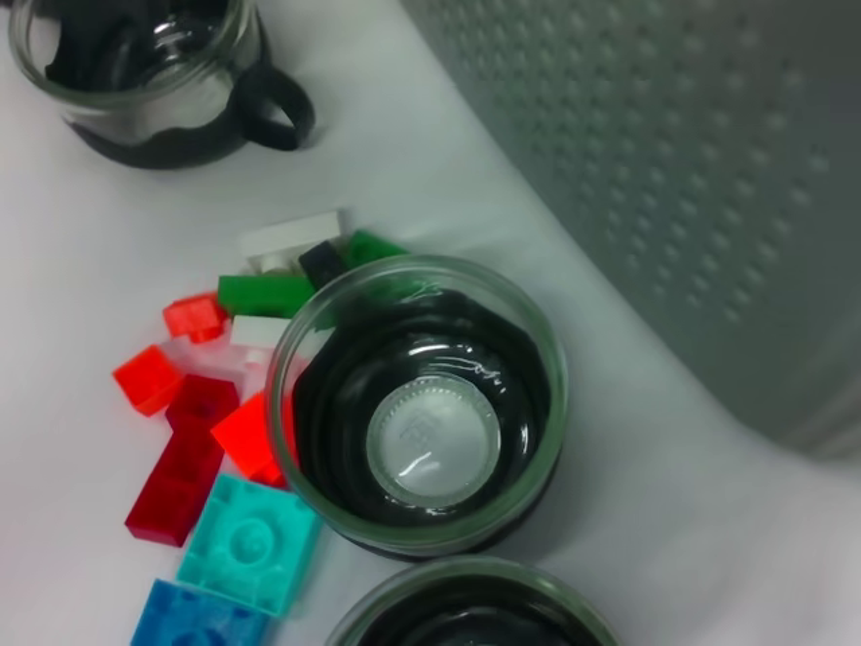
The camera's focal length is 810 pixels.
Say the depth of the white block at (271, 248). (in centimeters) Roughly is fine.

About 26 centimeters from the camera.

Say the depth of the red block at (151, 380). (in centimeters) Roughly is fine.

About 25 centimeters from the camera.

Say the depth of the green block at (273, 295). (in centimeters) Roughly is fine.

About 25 centimeters from the camera.

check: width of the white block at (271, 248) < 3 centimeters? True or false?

True.

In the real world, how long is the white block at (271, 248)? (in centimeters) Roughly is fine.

I make the white block at (271, 248) about 3 centimeters.

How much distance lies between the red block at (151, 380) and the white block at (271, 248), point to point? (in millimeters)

About 54 millimeters apart.

